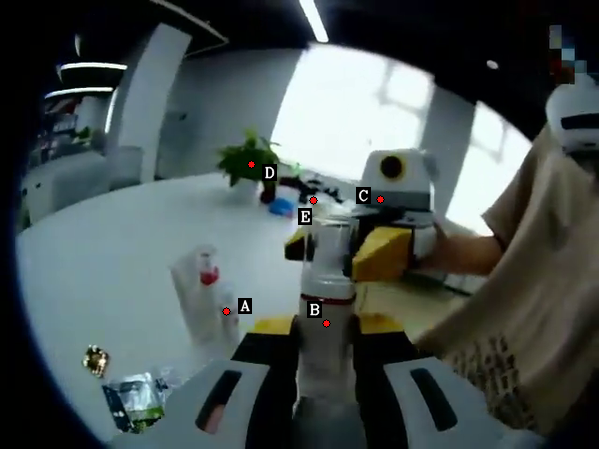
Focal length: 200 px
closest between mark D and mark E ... mark D
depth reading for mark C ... 20 cm
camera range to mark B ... 9 cm
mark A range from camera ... 27 cm
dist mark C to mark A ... 28 cm
